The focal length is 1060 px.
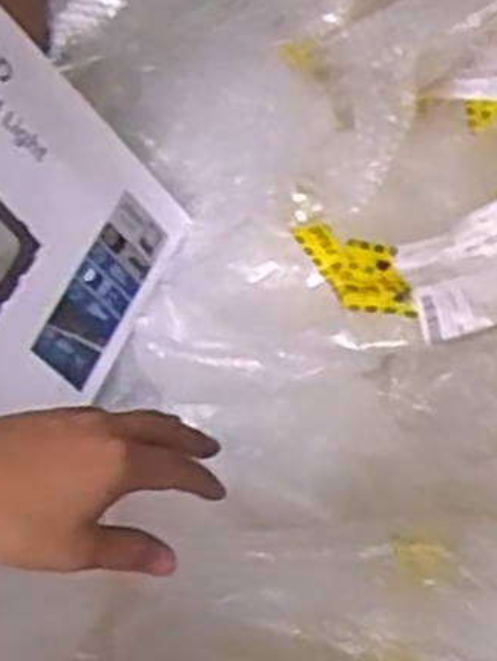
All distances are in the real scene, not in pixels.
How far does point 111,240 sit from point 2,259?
0.407 feet

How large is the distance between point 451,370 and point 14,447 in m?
0.435

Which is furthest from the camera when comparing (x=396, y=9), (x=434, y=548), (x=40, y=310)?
(x=40, y=310)

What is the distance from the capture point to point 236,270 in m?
0.940

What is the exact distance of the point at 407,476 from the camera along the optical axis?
0.801m

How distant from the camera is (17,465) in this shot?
457mm

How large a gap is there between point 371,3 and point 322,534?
16.89 inches

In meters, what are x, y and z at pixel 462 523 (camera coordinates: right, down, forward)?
(0.155, 0.141, 0.775)

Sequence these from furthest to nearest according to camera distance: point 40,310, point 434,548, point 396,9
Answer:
point 40,310
point 396,9
point 434,548

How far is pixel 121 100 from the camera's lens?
104.6cm

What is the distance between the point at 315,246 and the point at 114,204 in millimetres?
214

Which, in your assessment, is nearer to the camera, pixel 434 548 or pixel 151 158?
pixel 434 548

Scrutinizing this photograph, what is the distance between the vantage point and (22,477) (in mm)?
454

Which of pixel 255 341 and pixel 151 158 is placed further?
pixel 151 158

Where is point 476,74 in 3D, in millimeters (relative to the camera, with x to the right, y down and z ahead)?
(187, -210, 908)

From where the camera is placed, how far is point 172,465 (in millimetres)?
512

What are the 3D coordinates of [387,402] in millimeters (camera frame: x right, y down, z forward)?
(111, 58, 857)

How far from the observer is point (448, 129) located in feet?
3.000

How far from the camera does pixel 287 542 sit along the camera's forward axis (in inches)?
30.94

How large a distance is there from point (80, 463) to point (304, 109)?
0.517m

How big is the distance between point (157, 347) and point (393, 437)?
21.9 centimetres

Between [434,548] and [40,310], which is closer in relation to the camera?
[434,548]

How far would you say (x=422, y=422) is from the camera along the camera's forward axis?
821mm
